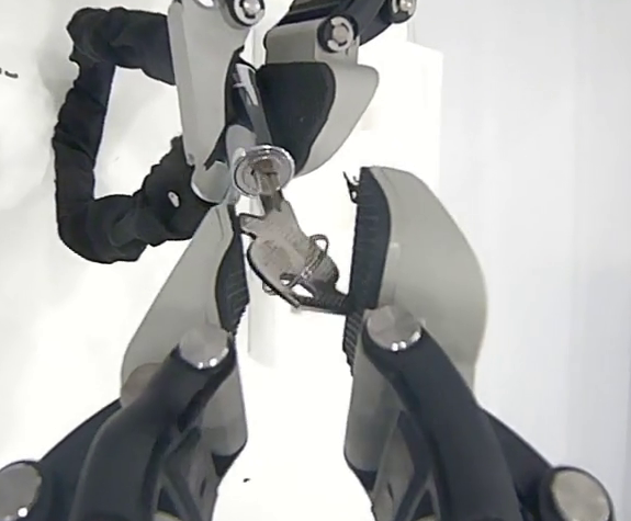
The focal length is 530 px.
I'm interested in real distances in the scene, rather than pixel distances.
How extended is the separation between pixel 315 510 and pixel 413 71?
47.5 cm

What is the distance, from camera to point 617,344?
2.375m

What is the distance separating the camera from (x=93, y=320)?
0.411m

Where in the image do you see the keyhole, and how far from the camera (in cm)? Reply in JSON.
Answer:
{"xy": [263, 168], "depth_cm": 14.6}

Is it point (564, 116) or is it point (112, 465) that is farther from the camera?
point (564, 116)

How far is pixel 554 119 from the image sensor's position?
1.836 metres

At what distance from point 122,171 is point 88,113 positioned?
0.205ft

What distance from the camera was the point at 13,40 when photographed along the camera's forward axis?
0.341 m

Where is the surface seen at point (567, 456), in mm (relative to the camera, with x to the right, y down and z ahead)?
(1049, 826, 2225)

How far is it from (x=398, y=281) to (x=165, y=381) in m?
0.045

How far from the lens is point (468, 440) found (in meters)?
0.074

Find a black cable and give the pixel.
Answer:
[82,145]

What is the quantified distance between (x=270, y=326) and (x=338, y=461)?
213mm

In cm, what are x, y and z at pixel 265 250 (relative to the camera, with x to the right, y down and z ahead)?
(-1.3, -0.2, 13.1)

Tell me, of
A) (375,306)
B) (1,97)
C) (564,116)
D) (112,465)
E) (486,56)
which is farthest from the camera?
(564,116)

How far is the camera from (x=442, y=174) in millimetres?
1523

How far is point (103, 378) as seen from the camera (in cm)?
42.3

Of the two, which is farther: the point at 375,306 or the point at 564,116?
the point at 564,116

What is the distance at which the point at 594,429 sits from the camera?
233.9 cm
